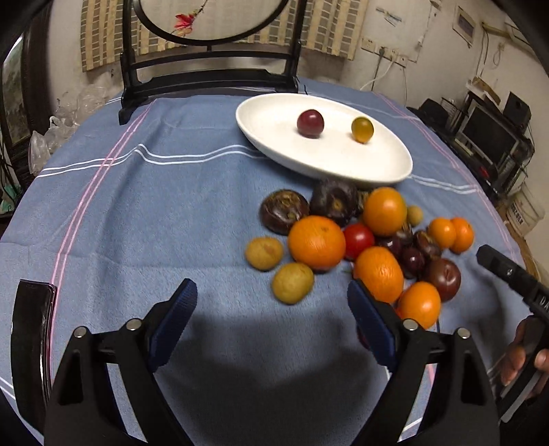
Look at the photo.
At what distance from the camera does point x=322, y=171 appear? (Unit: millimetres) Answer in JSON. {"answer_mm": 181}
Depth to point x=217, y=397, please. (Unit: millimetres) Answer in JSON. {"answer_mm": 93}
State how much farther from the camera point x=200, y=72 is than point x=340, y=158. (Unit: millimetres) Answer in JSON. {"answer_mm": 67}
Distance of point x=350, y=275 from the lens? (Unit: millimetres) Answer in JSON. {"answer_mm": 158}
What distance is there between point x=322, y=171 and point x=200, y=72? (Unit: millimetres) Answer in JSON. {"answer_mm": 346}
